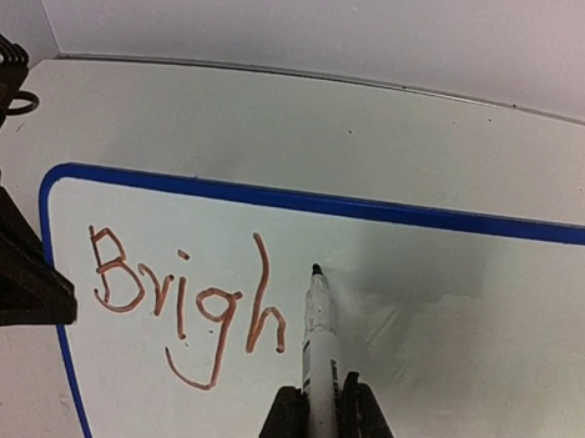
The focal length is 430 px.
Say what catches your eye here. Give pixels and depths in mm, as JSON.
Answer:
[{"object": "marker", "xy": [321, 343], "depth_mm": 116}]

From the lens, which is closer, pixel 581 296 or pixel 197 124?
pixel 581 296

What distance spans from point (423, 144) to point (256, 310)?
346mm

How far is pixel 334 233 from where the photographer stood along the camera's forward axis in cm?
14.6

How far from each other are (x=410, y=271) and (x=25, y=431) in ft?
1.093

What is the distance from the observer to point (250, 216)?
15.3 centimetres

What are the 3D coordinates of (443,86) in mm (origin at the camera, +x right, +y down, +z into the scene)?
(205, -179, 540)

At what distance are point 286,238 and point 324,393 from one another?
0.071m

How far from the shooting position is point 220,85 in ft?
1.869

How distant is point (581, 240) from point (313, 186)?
0.314 m

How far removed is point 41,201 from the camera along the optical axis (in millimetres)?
177

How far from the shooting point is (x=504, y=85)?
0.499 metres

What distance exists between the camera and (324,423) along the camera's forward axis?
7.8 cm

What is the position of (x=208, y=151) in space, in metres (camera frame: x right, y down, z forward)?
(-0.095, -0.075, 0.476)

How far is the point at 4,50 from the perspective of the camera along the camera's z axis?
0.152 m

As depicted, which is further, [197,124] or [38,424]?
[197,124]

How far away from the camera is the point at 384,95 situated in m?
0.518

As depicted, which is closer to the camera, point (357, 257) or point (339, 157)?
point (357, 257)
